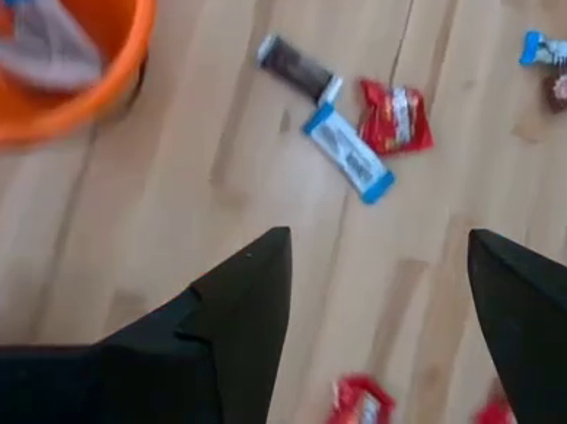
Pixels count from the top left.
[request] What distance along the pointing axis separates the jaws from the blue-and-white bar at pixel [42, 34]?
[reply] 23.8 cm.
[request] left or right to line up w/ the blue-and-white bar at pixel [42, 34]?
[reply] I'm going with left.
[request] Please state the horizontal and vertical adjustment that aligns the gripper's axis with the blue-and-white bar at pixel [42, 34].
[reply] The gripper should go 21.6 cm left and 3.1 cm up.
